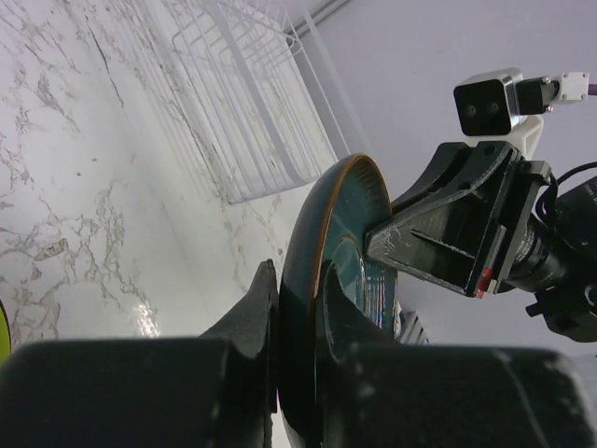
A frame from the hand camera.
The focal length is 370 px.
- How far from the camera would you say the surface at column 60, row 420 is?
- Around 1.2 inches
- How far from the camera would you say the surface at column 494, row 94 is?
- Around 10.0 inches
- How far from the camera would you say the surface at column 54, row 136 is?
- Around 11.7 inches
- How far from the camera would you say the surface at column 22, row 57 is?
- Around 11.8 inches
